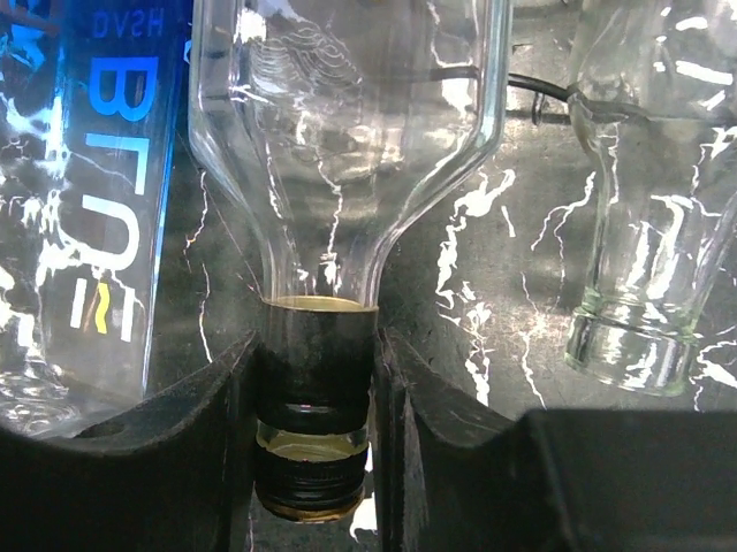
[request] Say how far the spot at column 205, row 313 is from the spot at column 412, row 363. I need it in m. Reply in plain English.
[reply] roughly 0.108 metres
[request] From this vantage point, how far off is the spot at column 12, row 418, in m? Reply in plain English.
[reply] 0.203 metres from the camera.
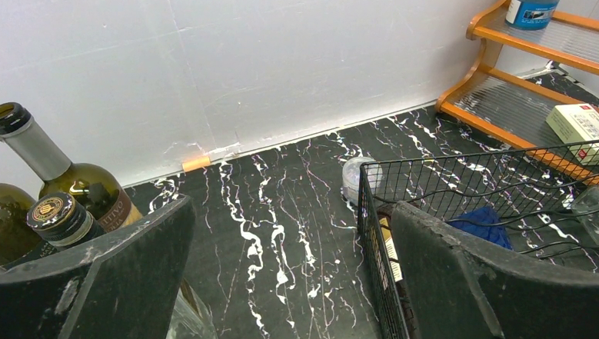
[request] Say how far the spot at column 250, row 142 is from the spot at column 508, row 111. I need it in m. Reply in plain English.
[reply] roughly 0.497 metres
[request] From this vantage point, how far off is the spot at column 444, row 213, in m? Reply in plain English.
[reply] 0.501 metres from the camera.
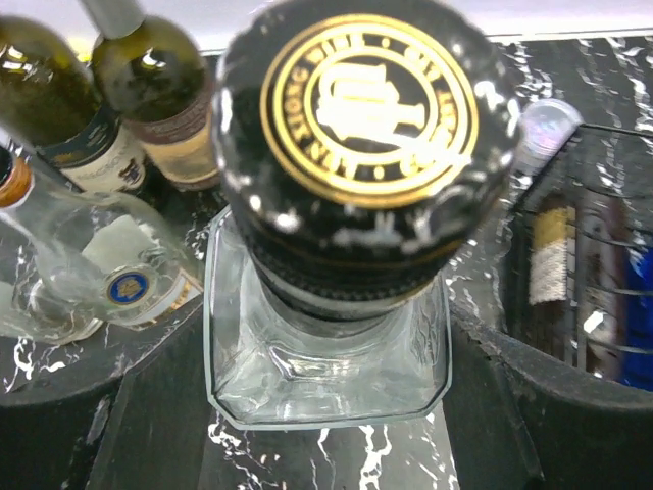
[request] Say how far the spot at column 480, row 156 is from the spot at column 522, row 396. I need it in m. Reply in plain English.
[reply] roughly 0.047 metres
[request] From this vantage point, how far off is the spot at column 522, row 396, in m? Reply in plain English.
[reply] 0.078 metres from the camera.
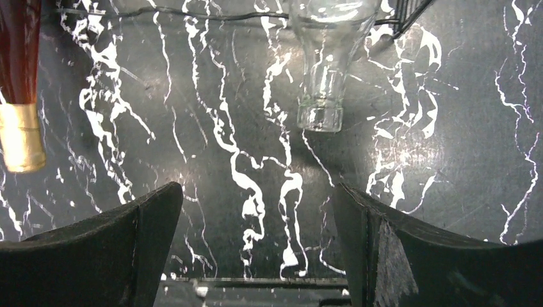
[request] Say how far the spot at column 208, row 115 is from the spot at column 69, row 283. I need it in m. Reply in plain English.
[reply] roughly 0.199 metres
[request] From this vantage point, how far off is the spot at column 207, row 260, in m? Reply in plain English.
[reply] 0.290 metres from the camera.
